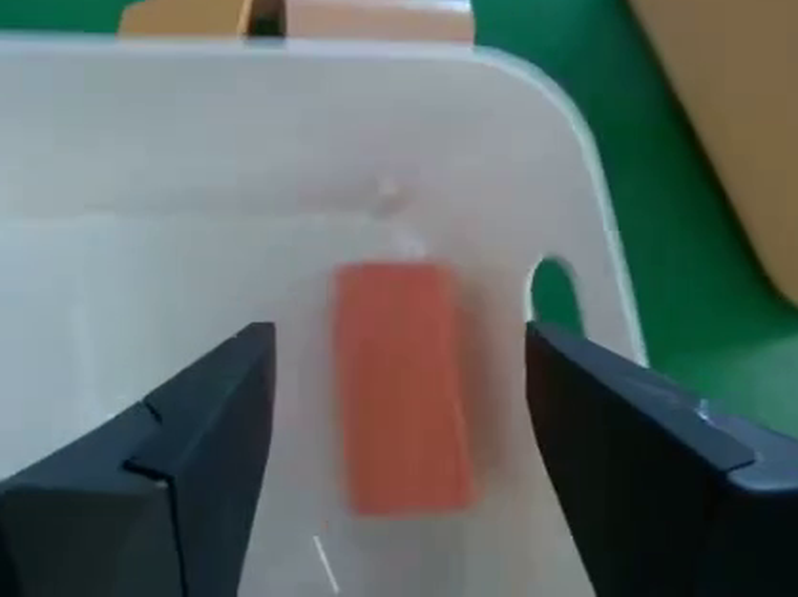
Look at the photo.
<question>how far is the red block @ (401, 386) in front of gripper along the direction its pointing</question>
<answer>Roughly 35 mm ahead of the tips.</answer>
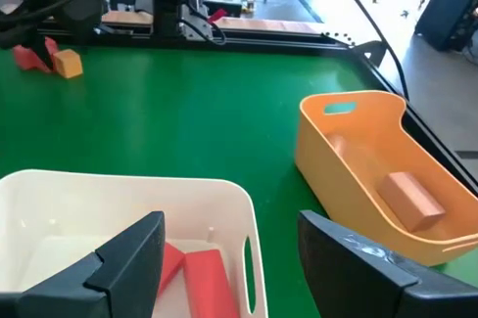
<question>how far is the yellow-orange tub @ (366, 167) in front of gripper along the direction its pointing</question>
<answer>Roughly 274 mm ahead of the tips.</answer>
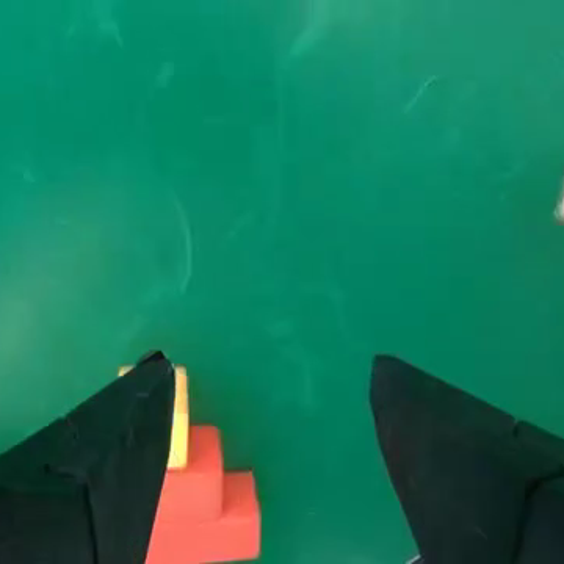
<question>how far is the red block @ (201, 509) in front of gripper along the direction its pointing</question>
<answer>Roughly 128 mm ahead of the tips.</answer>
